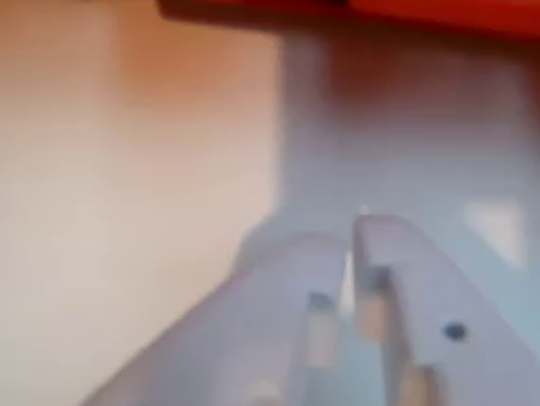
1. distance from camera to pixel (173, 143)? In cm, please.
About 9.9 cm.
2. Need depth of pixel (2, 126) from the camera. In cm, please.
About 9.8 cm.
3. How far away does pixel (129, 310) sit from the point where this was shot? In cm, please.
About 9.8 cm.
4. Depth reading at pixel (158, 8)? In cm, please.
About 9.9 cm.
